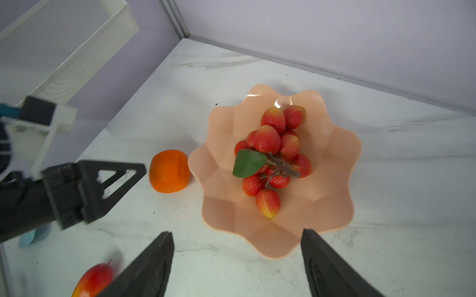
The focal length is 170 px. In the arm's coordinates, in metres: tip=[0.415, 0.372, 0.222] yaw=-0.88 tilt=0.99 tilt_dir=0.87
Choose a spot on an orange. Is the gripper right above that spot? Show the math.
Orange: at (169, 172)
Where the gripper would land: (263, 239)
Offset right in the image ≈ -0.151 m
Offset up in the image ≈ 0.097 m
Image right, in the arm's axes = (cos(yaw), sin(yaw)) = (cos(-0.88), sin(-0.88)) = (0.637, -0.771)
Image up, in the arm's axes = (-sin(yaw), cos(yaw)) = (0.771, 0.637)
Move = offset right * image right + offset up * image up = -0.151 * (0.637, -0.771) + 0.097 * (0.771, 0.637) = (-0.021, 0.178) m
New position = tip + move = (0.415, 0.372) + (-0.021, 0.178) = (0.394, 0.550) m
Distance to move = sqrt((-0.021)^2 + 0.178^2) = 0.179 m
Lined up (within 0.02 m)? 0.179 >= 0.02, so no
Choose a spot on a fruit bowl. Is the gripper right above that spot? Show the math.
Fruit bowl: at (316, 200)
Where the gripper would land: (263, 239)
Offset right in the image ≈ 0.079 m
Offset up in the image ≈ 0.047 m
Image right, in the arm's axes = (cos(yaw), sin(yaw)) = (cos(-0.88), sin(-0.88)) = (0.637, -0.771)
Image up, in the arm's axes = (-sin(yaw), cos(yaw)) = (0.771, 0.637)
Move = offset right * image right + offset up * image up = 0.079 * (0.637, -0.771) + 0.047 * (0.771, 0.637) = (0.087, -0.031) m
New position = tip + move = (0.415, 0.372) + (0.087, -0.031) = (0.502, 0.341) m
Distance to move = sqrt(0.087^2 + (-0.031)^2) = 0.092 m
Lined up (within 0.02 m)? 0.092 >= 0.02, so no
